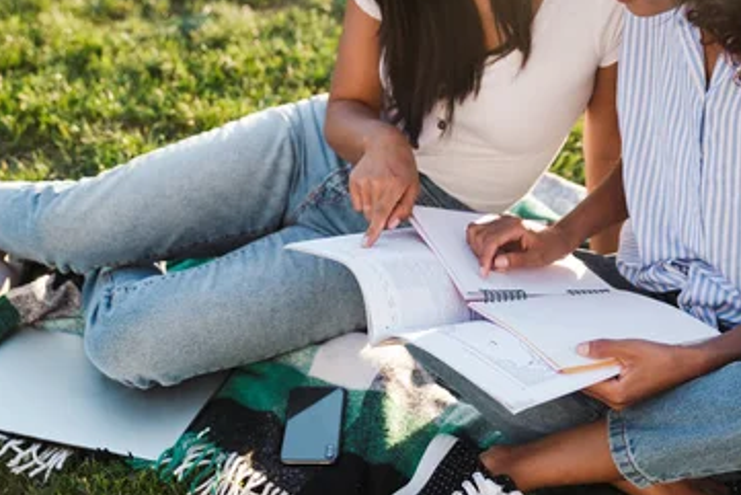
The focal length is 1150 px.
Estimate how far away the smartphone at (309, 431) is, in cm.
273.2
